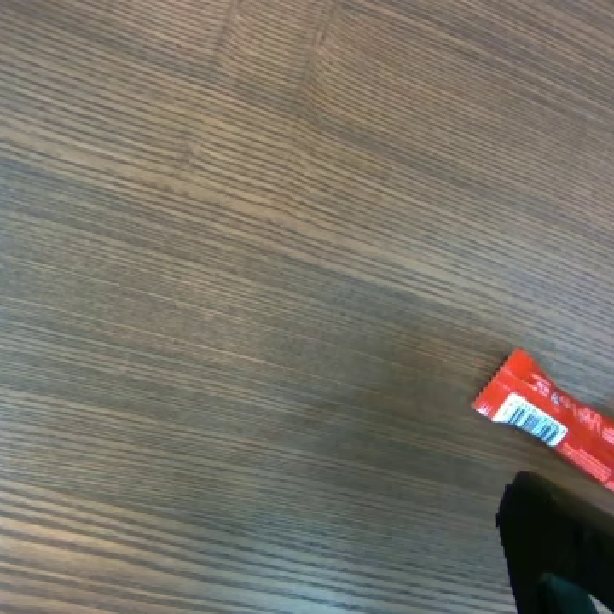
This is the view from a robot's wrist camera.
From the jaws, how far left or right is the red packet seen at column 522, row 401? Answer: 138mm to the right
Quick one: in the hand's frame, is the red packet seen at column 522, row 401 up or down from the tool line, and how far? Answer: 80mm down
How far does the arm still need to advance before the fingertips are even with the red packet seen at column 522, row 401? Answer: roughly 141mm
